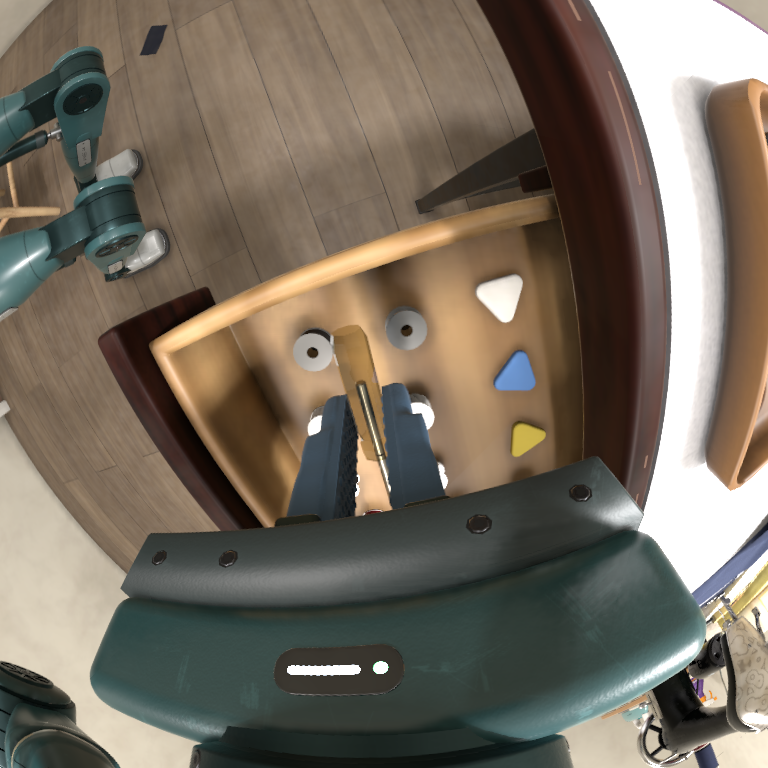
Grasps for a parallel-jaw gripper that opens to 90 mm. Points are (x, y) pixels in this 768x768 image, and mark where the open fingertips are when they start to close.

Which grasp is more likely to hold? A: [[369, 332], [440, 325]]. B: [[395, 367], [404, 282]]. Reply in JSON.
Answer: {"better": "A", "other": "blocked"}

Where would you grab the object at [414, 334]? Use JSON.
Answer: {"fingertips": [[366, 341], [443, 312]]}

